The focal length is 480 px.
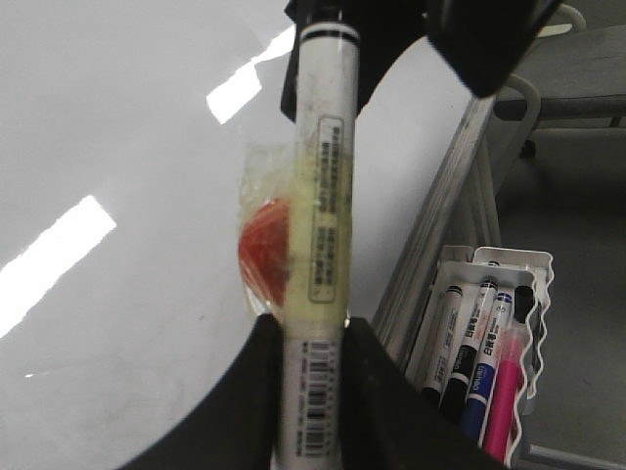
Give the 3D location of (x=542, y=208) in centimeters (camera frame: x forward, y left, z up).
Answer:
(164.3, -77.3, 2.5)

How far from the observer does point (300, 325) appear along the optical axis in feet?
0.328

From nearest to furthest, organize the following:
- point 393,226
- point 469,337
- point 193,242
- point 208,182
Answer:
point 193,242, point 208,182, point 393,226, point 469,337

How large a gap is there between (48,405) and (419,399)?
0.145 meters

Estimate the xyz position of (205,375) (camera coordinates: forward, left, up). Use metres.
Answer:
(0.193, 0.043, -0.064)

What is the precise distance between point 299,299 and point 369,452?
0.034 metres

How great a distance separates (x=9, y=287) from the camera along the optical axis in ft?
0.611

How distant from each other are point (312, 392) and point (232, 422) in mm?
29

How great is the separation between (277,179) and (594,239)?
5.242 feet

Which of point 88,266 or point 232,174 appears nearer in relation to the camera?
point 88,266

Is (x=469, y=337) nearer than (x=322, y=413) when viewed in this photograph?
No

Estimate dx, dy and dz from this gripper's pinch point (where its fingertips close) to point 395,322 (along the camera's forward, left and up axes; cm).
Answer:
(12.4, -4.1, -2.0)

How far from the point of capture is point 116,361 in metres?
0.184

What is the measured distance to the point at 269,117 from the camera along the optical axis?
0.974ft

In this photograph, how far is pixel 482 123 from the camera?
382mm

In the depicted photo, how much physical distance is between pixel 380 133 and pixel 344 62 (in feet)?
0.761

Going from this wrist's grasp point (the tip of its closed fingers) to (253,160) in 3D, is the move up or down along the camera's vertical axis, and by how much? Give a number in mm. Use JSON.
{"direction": "up", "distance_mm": 48}

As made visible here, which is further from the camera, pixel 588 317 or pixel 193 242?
pixel 588 317

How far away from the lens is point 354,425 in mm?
90

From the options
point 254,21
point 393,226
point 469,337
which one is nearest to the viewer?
point 393,226

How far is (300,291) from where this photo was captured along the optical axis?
0.101 m

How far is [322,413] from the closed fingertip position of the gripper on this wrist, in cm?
2.0

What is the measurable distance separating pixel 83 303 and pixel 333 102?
14.3 cm

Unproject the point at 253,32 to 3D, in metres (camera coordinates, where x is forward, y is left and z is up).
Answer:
(0.342, 0.042, 0.129)

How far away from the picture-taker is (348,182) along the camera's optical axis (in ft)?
0.345

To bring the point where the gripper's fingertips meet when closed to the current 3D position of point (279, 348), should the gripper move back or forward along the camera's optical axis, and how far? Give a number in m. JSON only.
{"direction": "back", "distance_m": 0.018}

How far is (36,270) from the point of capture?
0.194 meters
